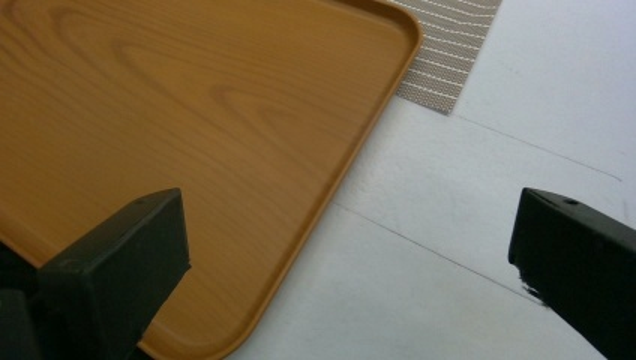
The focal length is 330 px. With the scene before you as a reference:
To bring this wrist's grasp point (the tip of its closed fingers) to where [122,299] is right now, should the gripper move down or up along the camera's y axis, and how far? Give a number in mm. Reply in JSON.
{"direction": "down", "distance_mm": 17}

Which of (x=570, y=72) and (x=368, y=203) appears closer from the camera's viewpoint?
(x=368, y=203)

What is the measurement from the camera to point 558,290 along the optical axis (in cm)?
7.6

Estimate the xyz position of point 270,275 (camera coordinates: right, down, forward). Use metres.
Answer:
(-0.024, 0.050, 0.169)

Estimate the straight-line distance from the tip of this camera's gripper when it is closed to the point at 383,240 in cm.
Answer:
7.6

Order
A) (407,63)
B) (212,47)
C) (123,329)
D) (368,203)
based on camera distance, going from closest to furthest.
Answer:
(123,329) → (368,203) → (407,63) → (212,47)

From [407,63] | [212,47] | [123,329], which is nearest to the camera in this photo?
[123,329]

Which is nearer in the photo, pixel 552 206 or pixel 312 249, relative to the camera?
pixel 552 206

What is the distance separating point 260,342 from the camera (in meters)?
0.158

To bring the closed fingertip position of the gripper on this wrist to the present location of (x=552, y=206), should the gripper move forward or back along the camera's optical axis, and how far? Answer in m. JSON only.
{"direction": "back", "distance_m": 0.035}

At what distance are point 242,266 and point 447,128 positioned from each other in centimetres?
15.1

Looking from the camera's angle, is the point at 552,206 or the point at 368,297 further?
the point at 368,297

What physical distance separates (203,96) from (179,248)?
163 millimetres

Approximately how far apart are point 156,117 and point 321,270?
0.148 meters

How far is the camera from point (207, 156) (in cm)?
20.2

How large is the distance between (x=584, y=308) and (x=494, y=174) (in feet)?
0.449

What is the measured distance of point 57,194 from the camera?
195 mm

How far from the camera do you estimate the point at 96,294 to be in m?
0.056

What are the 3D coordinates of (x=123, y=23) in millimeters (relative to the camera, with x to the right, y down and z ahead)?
(-156, -126, 260)

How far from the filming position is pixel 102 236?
0.214 ft

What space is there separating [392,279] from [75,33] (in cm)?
29.9

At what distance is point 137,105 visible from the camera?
0.730 feet

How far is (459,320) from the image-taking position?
0.159 meters

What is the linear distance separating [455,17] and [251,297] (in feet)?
0.825

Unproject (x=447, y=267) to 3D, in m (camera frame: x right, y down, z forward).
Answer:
(0.069, 0.046, 0.171)

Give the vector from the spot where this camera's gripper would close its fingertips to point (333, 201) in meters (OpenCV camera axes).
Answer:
(0.001, 0.006, 0.077)

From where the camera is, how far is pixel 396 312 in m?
0.162
